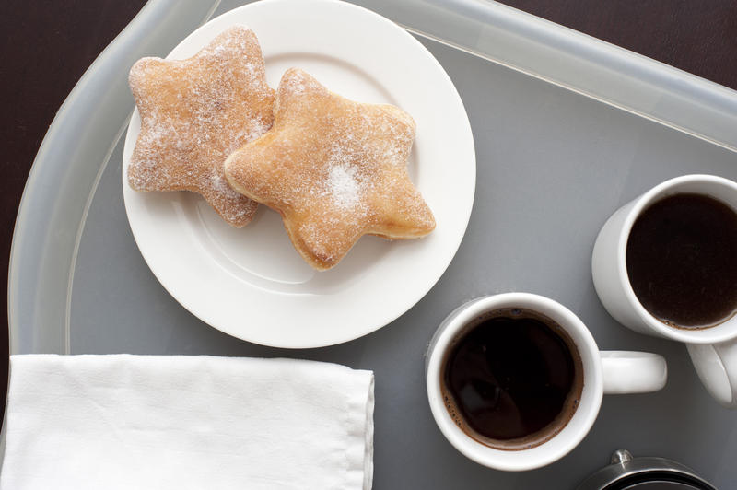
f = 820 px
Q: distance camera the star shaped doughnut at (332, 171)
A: The star shaped doughnut at (332, 171) sits 0.417 m from the camera.
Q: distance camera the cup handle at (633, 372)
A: The cup handle at (633, 372) sits 0.395 m from the camera.
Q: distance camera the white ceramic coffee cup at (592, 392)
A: The white ceramic coffee cup at (592, 392) sits 0.394 m from the camera.
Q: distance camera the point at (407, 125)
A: The point at (407, 125) sits 0.418 m from the camera.
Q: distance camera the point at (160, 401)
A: The point at (160, 401) sits 0.428 m from the camera.
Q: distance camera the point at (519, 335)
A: The point at (519, 335) sits 0.427 m from the camera.
